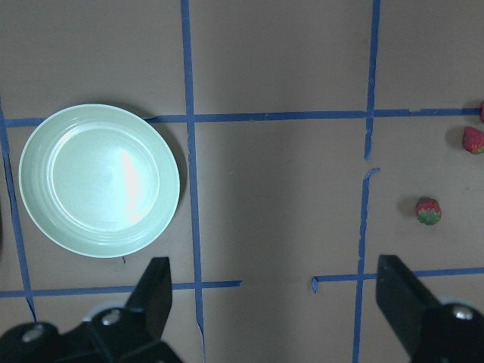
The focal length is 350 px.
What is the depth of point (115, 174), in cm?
46.3
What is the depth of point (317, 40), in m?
0.447
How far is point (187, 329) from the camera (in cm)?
52.5
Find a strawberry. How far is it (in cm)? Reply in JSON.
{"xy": [473, 140], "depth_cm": 46.7}
